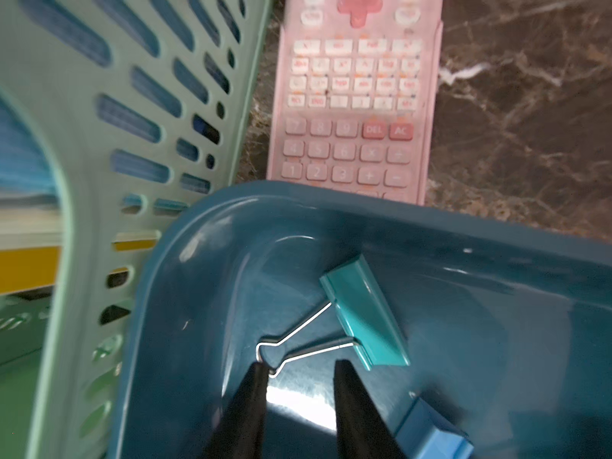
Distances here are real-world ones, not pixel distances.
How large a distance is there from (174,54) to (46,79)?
4.6 centimetres

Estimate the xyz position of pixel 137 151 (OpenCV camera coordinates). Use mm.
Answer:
(-57, -24, 84)

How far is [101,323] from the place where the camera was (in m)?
0.085

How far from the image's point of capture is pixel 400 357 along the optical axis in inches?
5.14

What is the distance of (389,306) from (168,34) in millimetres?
146

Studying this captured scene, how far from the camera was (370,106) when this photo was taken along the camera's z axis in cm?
13.0

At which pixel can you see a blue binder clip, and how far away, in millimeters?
(432,433), 125 millimeters

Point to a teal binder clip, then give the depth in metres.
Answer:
(365, 314), 0.131 metres

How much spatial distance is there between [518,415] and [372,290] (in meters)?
0.094

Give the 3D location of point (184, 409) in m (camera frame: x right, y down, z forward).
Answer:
(-0.060, 0.083, 0.125)

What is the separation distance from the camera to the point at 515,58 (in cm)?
13.5

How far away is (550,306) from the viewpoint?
133 millimetres

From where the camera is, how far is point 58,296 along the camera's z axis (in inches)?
2.66

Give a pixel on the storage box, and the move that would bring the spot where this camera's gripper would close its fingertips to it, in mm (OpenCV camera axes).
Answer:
(210, 222), offset (-33, -53, 1)

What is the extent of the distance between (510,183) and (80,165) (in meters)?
0.178

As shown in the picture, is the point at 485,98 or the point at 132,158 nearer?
the point at 132,158

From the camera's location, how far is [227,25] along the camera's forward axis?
0.115 meters

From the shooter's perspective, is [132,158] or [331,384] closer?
[132,158]

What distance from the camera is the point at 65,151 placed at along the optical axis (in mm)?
61

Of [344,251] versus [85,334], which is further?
[344,251]
